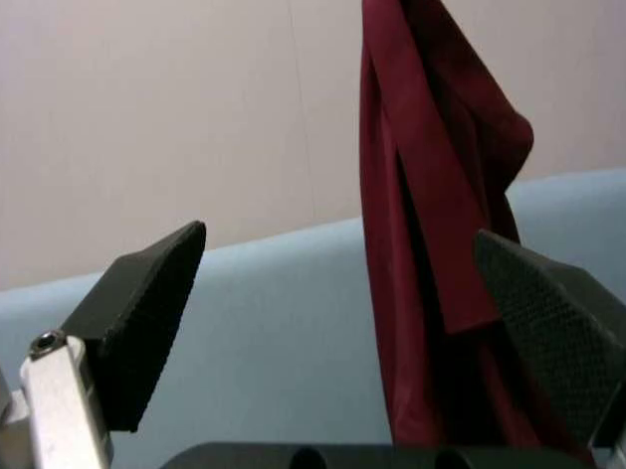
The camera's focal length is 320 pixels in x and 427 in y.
[request] Estimate the distance from the camera to the spot at (289, 404). In cm, please.
[reply] about 45.6cm
[request] distance camera the spot at (495, 49)
In cm, please.
[reply] about 63.3cm
[request] Looking at this photo, would you say the spot at (216, 291) is nearer to the camera than the spot at (245, 85)?
[reply] yes
[request] Which has more distance from the camera: the spot at (17, 116) or the spot at (306, 327)?
[reply] the spot at (17, 116)
[request] What's the 3D distance the spot at (107, 101) to the spot at (306, 327) in cm?
[reply] about 57.2cm
